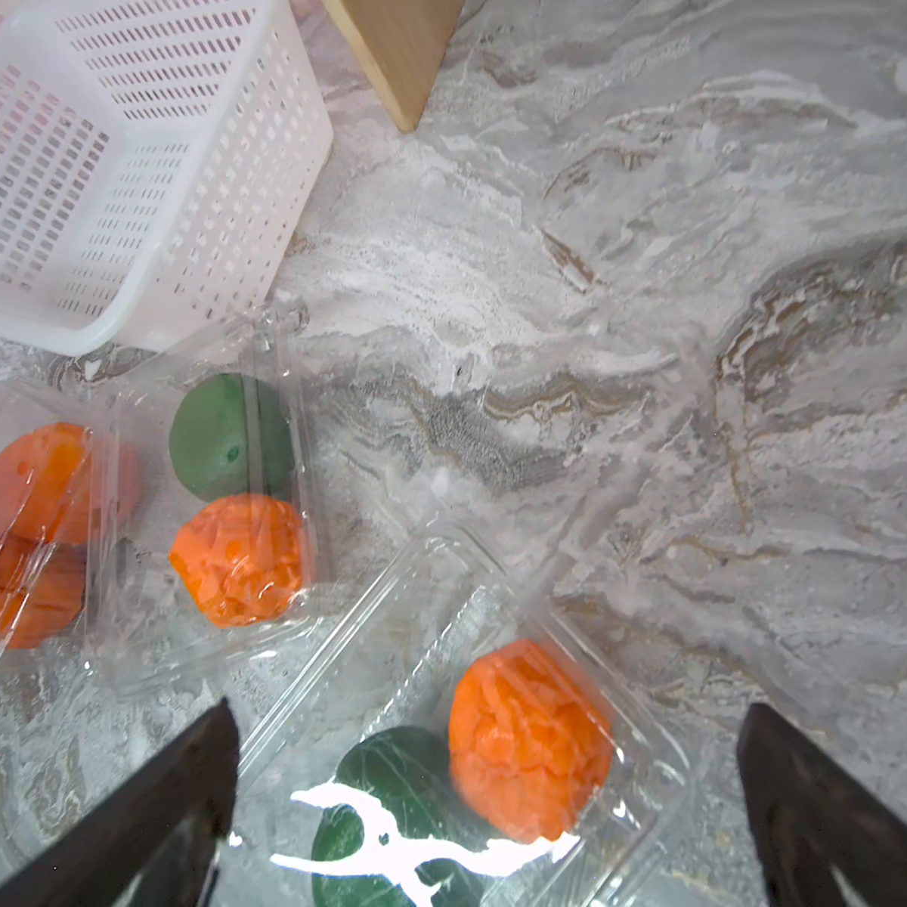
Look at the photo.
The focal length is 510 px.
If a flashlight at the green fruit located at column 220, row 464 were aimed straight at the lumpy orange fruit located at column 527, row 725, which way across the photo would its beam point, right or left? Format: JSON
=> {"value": "right"}
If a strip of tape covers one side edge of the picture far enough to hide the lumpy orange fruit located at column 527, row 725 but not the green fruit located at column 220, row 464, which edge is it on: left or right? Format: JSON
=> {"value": "right"}
